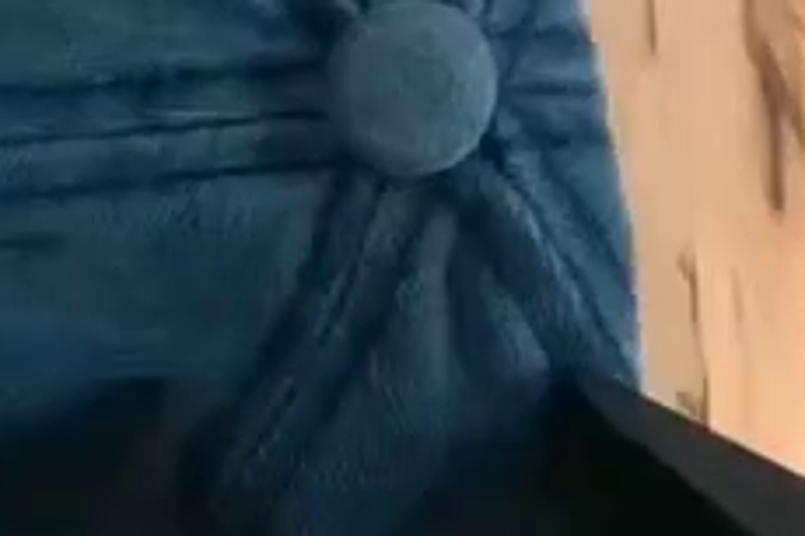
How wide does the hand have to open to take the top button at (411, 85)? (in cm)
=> Roughly 1.6 centimetres.
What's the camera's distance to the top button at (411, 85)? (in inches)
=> Close to 4.2 inches.
